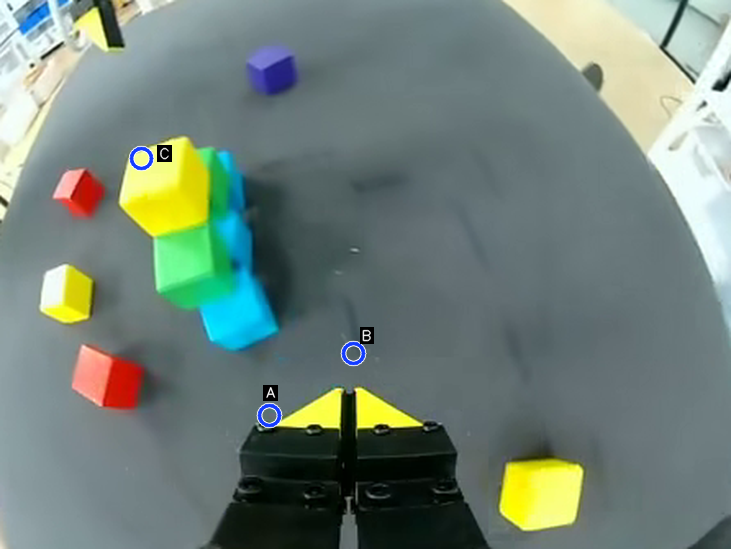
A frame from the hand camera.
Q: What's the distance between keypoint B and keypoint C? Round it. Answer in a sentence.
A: The estimated distance from keypoint C to keypoint B is 14 cm.
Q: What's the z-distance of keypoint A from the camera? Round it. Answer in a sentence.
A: The camera sees keypoint A at a depth of 17 cm.
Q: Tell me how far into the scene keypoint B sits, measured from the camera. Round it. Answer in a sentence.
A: Seen from the camera, keypoint B lies at a depth of 18 cm.
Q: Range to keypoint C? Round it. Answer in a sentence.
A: Keypoint C is at a depth of 12 cm.
